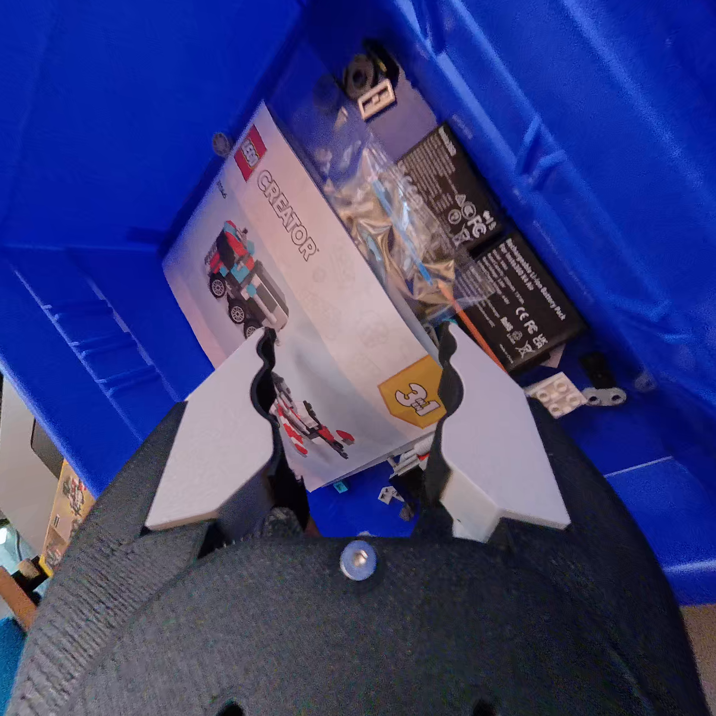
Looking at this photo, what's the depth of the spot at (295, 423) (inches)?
Looks like 6.9 in.
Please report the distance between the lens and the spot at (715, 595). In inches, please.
3.7 in from the camera.
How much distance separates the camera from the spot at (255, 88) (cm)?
I'd say 15.4 cm.
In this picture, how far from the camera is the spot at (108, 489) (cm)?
Estimated at 6.6 cm.
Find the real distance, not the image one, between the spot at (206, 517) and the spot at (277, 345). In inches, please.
4.6 in or so.
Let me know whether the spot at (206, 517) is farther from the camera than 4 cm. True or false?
true
